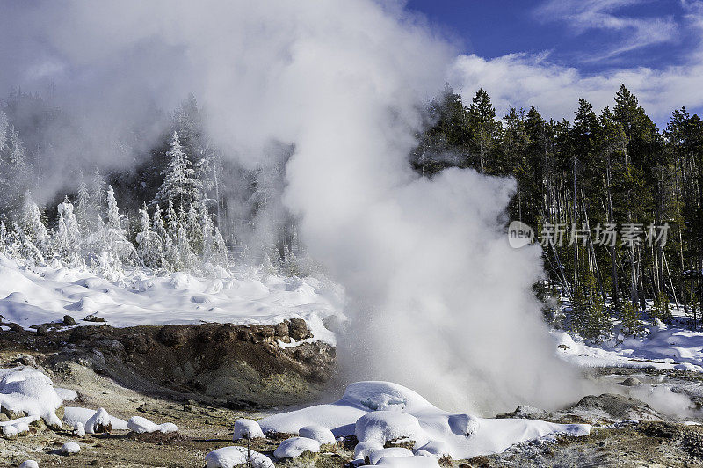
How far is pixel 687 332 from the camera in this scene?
23797 mm

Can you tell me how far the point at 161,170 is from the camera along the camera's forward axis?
5950 cm

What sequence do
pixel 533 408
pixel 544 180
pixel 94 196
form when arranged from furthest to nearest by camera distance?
pixel 94 196, pixel 544 180, pixel 533 408

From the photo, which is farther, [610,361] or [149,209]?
[149,209]

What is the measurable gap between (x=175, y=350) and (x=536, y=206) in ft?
95.7

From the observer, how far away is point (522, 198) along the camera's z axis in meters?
33.7

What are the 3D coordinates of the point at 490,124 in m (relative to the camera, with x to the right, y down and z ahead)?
(8.94, -7.02, 32.09)

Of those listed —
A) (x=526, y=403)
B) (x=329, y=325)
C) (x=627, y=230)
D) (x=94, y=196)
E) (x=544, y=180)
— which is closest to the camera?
(x=526, y=403)

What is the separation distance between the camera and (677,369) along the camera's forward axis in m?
16.8

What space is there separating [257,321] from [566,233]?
80.4ft

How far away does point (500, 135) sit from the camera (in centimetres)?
3272

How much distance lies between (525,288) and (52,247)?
103 feet

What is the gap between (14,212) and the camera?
51062 mm

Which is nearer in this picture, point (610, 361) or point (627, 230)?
point (610, 361)

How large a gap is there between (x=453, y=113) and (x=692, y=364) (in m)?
18.9

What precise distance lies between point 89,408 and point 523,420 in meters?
7.88

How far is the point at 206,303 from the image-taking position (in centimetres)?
1742

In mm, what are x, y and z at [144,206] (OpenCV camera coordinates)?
(-16549, -2214, 39969)

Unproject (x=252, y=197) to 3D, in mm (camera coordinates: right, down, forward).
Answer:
(-9543, -3520, 48250)

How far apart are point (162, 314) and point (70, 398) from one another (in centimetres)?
571

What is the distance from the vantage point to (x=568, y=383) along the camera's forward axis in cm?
1335

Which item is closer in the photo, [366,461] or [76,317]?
[366,461]

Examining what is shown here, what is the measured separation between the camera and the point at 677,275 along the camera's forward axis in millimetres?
36812
